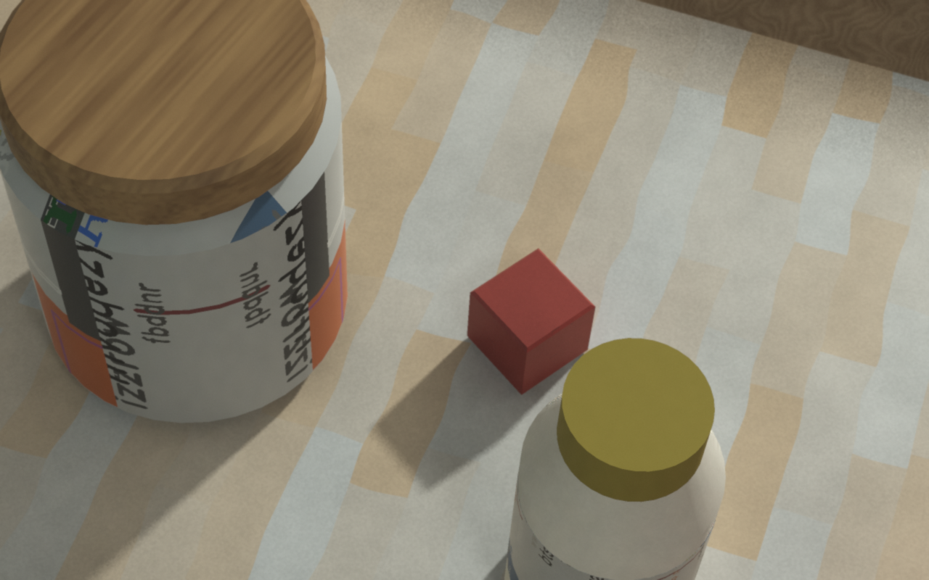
what is distance of the block near (530, 320) to the camera
Use cm. Reply in plain English.
Answer:
The image puts the block near (530, 320) at a depth of 43.8 centimeters.
Can you tell how far the jar near (178, 196) is from the camera? Use cm. Reply in plain English.
Answer:
The estimated depth of the jar near (178, 196) from the camera is 36.5 centimeters.
How far is the bottle near (619, 471) away from the block near (530, 320)? Use cm. Reply in plain English.
Answer:
A string stretched from the bottle near (619, 471) to the block near (530, 320) would measure 10.0 centimeters.
For this image, determine the depth of point (237, 220). Use cm. Reply in plain English.
Answer:
Point (237, 220) has a depth from the camera of 37.9 centimeters.
When you look at this photo, can you tell me which of the two, point (1, 186) or the bottle near (619, 471), is positioned farther away from the camera that took it? Reply in plain English.
Answer:
Depth comparison of point (1, 186) and the bottle near (619, 471): the farther is point (1, 186).
Which has the lower depth value, point (866, 51) or point (35, 144)? Reply in plain English.
Answer:
Point (866, 51) and point (35, 144) differ in depth, and the closer of them is point (35, 144).
What depth would a depth sensor at the camera report for point (358, 238)? Use cm. Reply in plain English.
Answer:
Point (358, 238) sits 47.7 centimeters from the camera.
Camera-to-point (236, 243) range? Use cm. Reply in plain English.
Answer:
From the lens, point (236, 243) is about 38.0 centimeters away.
